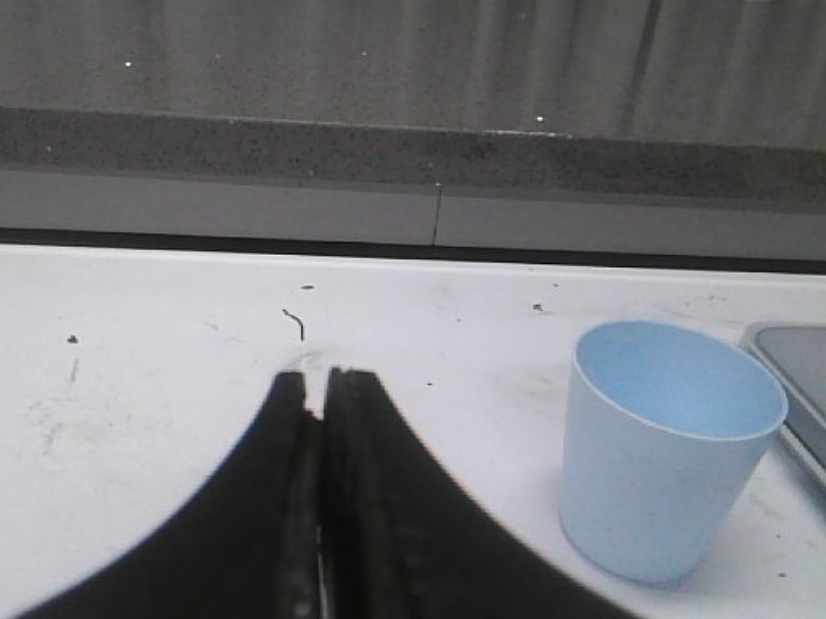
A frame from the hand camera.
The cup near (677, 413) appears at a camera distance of 34 centimeters.
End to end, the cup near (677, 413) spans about 10 centimeters.
